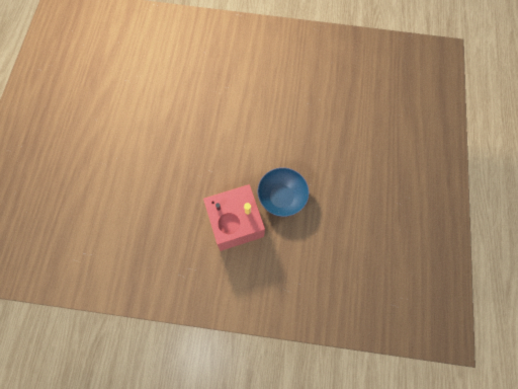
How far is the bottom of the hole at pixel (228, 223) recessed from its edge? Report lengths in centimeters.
1.3
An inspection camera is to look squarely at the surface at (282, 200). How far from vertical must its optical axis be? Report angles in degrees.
0
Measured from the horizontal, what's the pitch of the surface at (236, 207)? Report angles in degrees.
1
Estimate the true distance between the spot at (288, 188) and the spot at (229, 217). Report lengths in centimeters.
15.4
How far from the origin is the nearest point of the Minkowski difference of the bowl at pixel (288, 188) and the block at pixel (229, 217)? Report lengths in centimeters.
1.2
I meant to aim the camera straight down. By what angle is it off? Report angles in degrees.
19
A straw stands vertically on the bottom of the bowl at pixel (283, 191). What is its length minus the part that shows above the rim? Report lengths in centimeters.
3.2
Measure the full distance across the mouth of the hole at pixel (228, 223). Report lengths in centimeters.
4.3
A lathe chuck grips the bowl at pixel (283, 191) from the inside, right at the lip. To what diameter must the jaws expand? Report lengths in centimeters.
10.3
